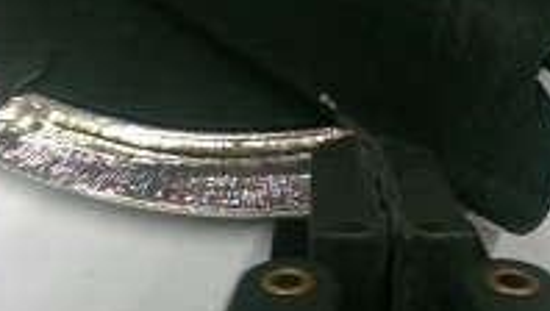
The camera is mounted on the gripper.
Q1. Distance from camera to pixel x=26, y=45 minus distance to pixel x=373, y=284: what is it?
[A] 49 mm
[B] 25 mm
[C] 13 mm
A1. A

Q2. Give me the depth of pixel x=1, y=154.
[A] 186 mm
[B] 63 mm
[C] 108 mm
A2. C

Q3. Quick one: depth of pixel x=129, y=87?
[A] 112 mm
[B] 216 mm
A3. A

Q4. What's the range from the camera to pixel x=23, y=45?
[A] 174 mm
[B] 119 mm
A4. B

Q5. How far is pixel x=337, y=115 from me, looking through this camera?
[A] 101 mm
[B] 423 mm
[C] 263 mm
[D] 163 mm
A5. A

